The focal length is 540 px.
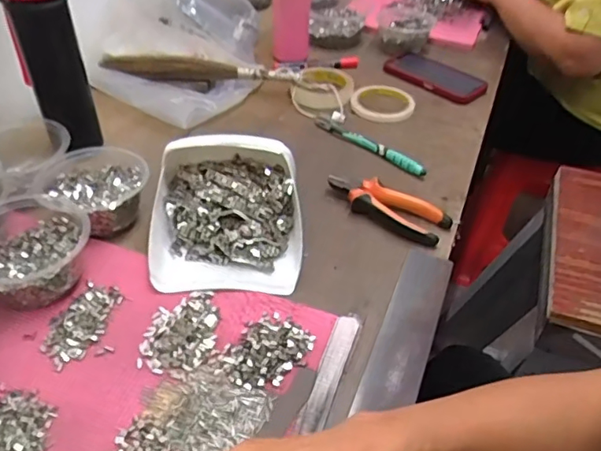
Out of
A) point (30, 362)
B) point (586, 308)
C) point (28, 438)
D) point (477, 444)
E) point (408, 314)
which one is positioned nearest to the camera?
point (477, 444)

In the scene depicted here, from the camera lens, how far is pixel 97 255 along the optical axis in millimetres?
564

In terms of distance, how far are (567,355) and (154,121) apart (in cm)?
60.2

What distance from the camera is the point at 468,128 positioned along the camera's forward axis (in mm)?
799

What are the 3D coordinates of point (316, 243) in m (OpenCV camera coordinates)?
(0.018, 0.020, 0.599)

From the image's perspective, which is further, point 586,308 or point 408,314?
point 586,308

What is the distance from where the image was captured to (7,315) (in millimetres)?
495

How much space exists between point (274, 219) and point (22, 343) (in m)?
0.27

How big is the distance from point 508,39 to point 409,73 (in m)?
0.29

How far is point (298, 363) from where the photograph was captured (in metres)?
0.47

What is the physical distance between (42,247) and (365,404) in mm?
343

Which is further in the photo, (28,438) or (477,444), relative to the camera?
(28,438)

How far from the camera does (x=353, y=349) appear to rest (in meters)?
0.49

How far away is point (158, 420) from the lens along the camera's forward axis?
1.386 ft

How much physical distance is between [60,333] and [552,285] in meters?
0.52

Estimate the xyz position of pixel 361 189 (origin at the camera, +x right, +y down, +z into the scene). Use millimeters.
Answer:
(72, -42, 635)

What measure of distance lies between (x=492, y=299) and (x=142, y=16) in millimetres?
784

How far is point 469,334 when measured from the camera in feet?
3.46

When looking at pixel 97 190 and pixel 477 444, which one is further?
pixel 97 190

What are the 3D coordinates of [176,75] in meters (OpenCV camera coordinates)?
(-0.191, -0.231, 0.840)

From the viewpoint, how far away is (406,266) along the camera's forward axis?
0.56 meters

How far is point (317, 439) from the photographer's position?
0.34 m

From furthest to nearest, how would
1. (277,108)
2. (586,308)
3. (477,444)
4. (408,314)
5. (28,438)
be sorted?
(277,108) > (586,308) > (408,314) > (28,438) > (477,444)
